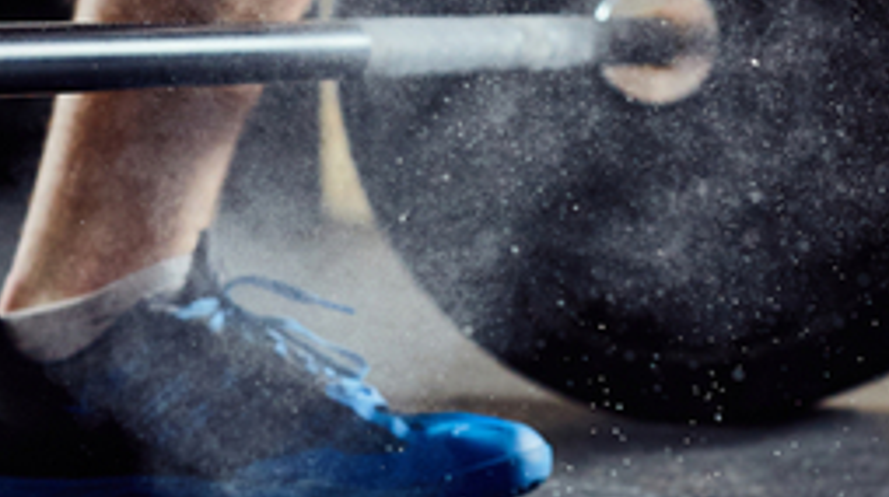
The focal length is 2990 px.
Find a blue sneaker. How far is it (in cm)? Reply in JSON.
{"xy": [211, 425], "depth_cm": 149.4}
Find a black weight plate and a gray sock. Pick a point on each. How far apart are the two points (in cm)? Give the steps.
Black weight plate: at (789, 124), depth ≈ 162.8 cm
Gray sock: at (92, 313), depth ≈ 152.8 cm
Difference in the image plane ≈ 37.9 cm
Depth difference = 162.8 - 152.8 = 10.0 cm
Distance = √(difference in the image plane² + depth difference²) = √(37.9² + 10.0²) = 39.2 cm
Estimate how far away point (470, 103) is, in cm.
169.0
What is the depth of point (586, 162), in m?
1.664
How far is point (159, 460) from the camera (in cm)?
149.8
